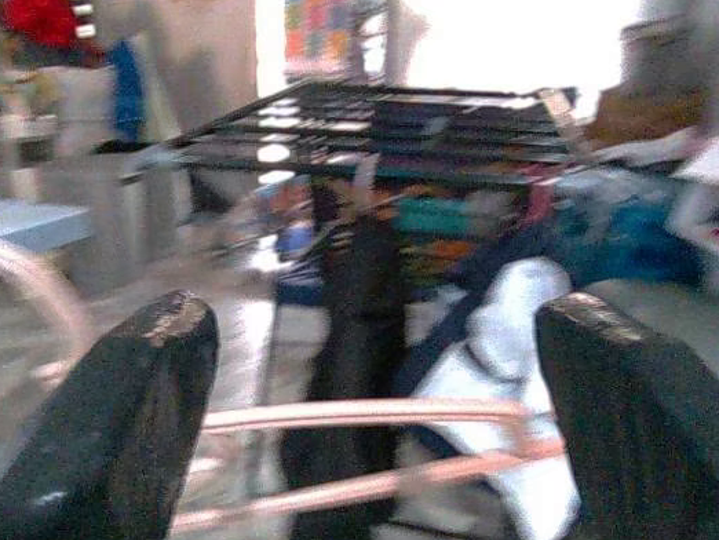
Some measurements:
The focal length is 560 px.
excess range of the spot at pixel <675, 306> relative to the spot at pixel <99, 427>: 86.6 cm
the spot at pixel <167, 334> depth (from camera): 7.7 cm
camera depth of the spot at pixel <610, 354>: 7.8 cm
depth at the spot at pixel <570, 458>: 9.0 cm
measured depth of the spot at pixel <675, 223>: 102.2 cm
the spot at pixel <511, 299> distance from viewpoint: 55.8 cm
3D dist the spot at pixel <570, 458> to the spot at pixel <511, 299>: 48.2 cm
